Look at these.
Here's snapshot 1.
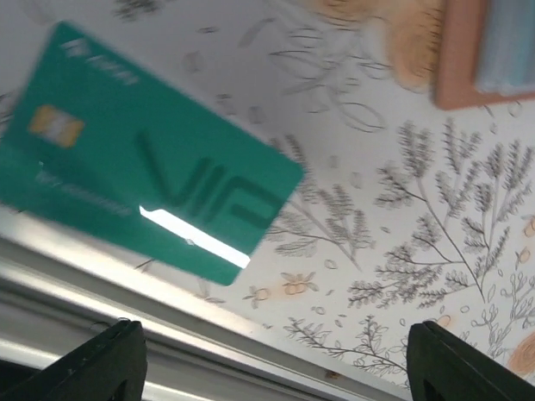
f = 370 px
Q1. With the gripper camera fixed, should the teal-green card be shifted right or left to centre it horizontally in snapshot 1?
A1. right

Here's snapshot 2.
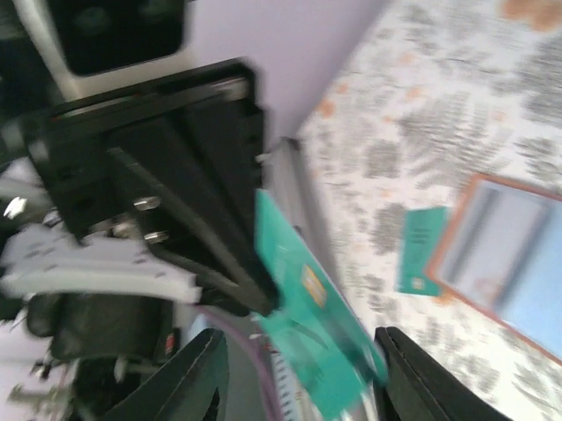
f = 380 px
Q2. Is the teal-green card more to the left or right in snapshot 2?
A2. right

